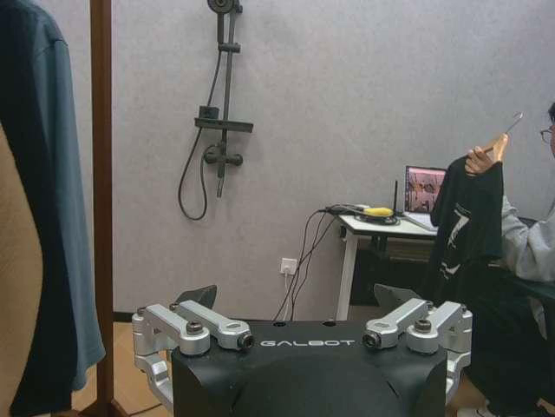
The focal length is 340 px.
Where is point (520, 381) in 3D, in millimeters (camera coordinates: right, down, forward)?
(723, 504, 1019)

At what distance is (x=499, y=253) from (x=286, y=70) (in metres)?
1.30

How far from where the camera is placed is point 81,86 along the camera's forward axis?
1665 millimetres

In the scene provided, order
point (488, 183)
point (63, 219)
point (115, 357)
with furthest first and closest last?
point (115, 357)
point (488, 183)
point (63, 219)

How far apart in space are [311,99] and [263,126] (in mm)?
283

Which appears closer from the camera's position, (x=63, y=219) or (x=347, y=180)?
(x=63, y=219)

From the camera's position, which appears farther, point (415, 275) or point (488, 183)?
point (415, 275)

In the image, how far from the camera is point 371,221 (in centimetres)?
148.8

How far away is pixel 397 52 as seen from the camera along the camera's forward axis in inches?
68.05

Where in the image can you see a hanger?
[492,145]

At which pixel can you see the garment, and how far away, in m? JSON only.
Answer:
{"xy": [51, 200], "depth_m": 0.477}

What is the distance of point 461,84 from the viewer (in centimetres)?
177.7

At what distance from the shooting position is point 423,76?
175.8cm

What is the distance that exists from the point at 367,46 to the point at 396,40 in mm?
154

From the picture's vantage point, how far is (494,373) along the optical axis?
1.07 metres

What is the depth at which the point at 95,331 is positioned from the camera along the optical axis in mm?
668

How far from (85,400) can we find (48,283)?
112.7 cm

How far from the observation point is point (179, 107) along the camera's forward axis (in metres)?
1.71

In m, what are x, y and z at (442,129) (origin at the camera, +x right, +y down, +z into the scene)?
(0.869, -0.444, 1.814)

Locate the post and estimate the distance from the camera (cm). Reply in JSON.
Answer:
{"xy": [102, 200], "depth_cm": 98.0}
